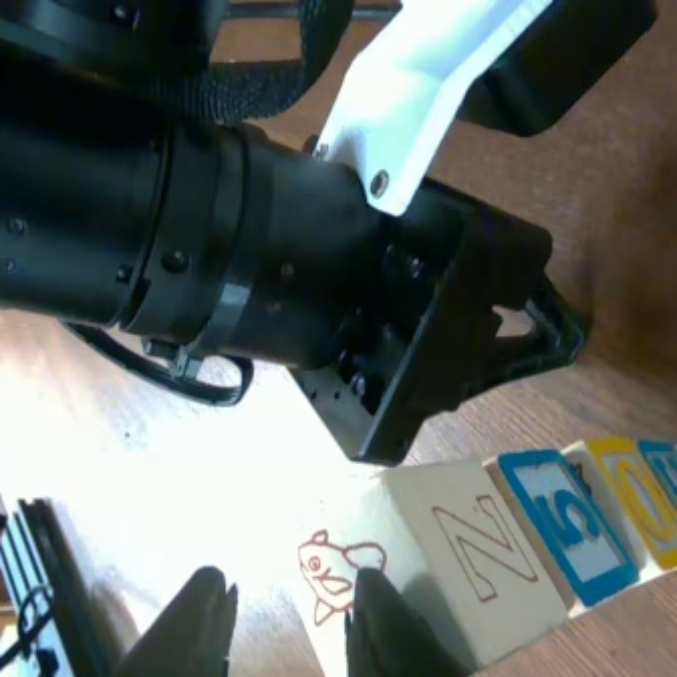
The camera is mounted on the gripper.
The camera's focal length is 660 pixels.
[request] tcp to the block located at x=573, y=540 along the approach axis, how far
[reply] 22 mm
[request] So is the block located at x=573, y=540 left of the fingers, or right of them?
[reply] Right
